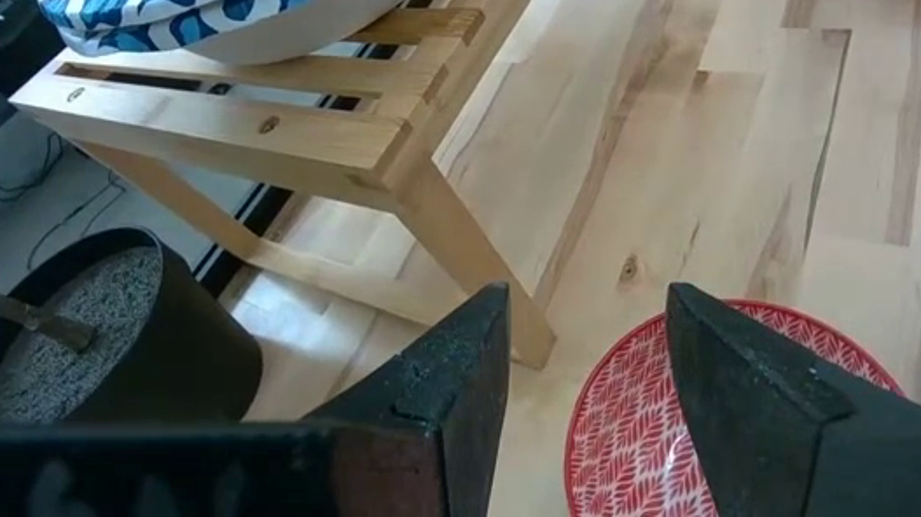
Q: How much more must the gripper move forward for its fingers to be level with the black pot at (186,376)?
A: Around 0.146 meters forward.
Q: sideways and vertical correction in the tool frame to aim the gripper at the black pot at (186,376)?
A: Move 0.193 meters to the left and 0.126 meters down.
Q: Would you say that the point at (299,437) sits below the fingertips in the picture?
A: Yes.
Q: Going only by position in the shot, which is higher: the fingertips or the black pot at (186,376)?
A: The fingertips are higher in the shot.
